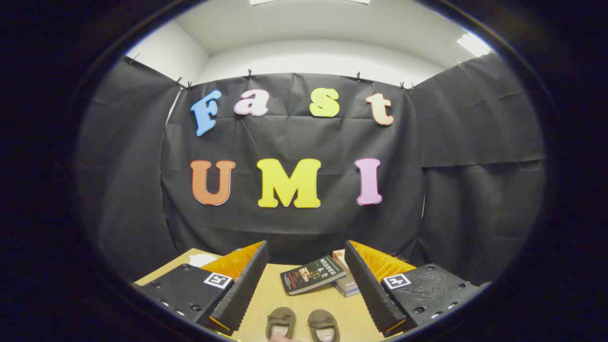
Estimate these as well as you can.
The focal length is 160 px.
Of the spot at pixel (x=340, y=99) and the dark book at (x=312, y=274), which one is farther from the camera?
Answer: The spot at pixel (x=340, y=99).
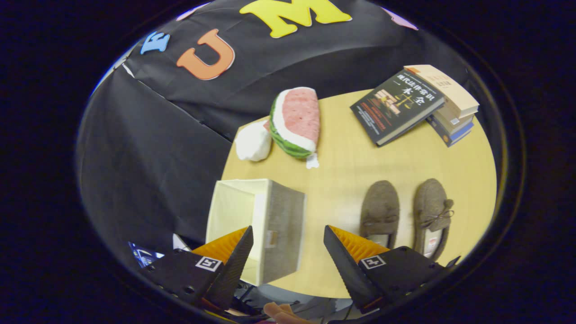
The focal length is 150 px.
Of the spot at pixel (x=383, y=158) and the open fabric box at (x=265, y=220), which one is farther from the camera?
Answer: The spot at pixel (x=383, y=158).
